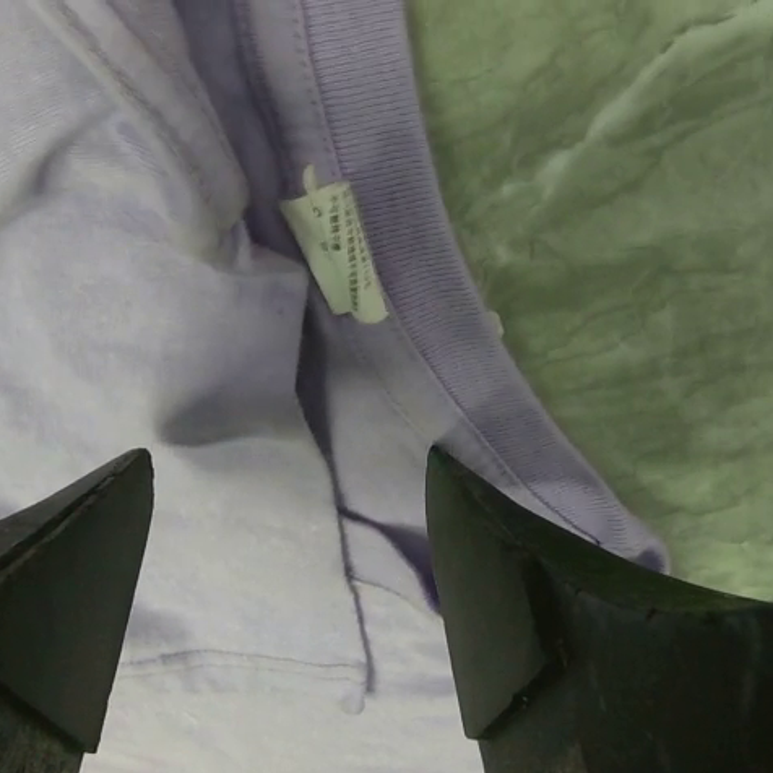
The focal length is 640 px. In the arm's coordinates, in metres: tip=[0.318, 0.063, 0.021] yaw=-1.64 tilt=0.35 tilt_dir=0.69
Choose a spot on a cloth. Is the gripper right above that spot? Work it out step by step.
Cloth: at (626, 150)
Going straight down, the gripper lands at: (293, 448)
Gap right in the picture ≈ 0.056 m
Gap up in the picture ≈ 0.073 m
Picture right, in the arm's axes = (cos(yaw), sin(yaw)) = (cos(-1.64), sin(-1.64)) = (-0.069, -0.998)
Picture up, in the arm's axes = (-sin(yaw), cos(yaw)) = (0.998, -0.069)
Move = gap right × picture right + gap up × picture up = 0.056 × (-0.069, -0.998) + 0.073 × (0.998, -0.069) = (0.069, -0.061) m
Target = tip + move = (0.318, 0.063) + (0.069, -0.061) = (0.387, 0.002) m
Length of the move = √(0.069² + (-0.061)²) = 0.092 m
Lined up (within 0.02 m)? 0.092 ≥ 0.02, so no
